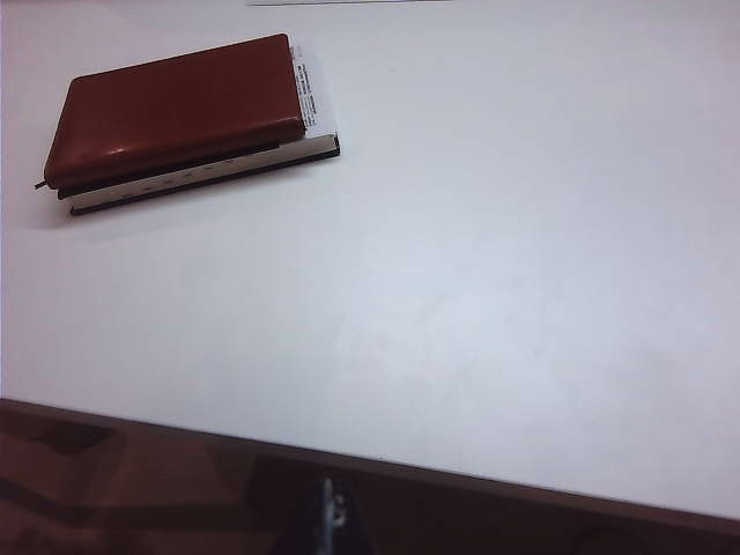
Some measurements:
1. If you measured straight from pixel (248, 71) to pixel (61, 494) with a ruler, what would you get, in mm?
1021 mm.
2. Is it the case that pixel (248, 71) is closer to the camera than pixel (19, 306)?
No.
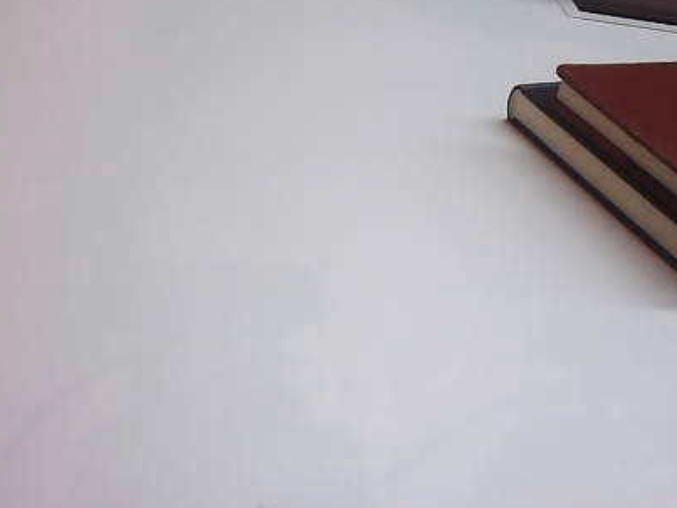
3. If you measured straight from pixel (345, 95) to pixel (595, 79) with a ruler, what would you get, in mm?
152 mm.
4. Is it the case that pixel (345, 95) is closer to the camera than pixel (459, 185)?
No.
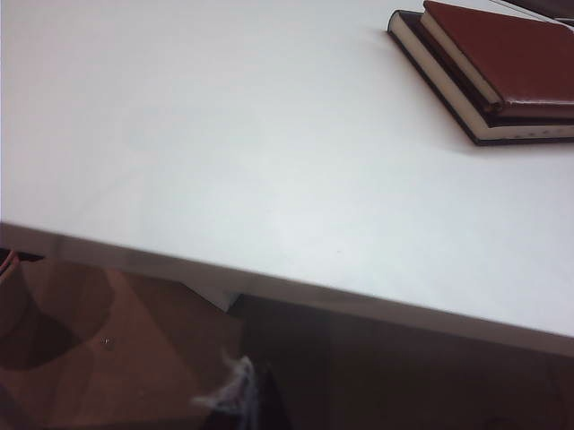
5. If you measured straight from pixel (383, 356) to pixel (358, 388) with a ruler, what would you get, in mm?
110 mm.
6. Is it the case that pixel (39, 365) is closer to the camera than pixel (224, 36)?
No.
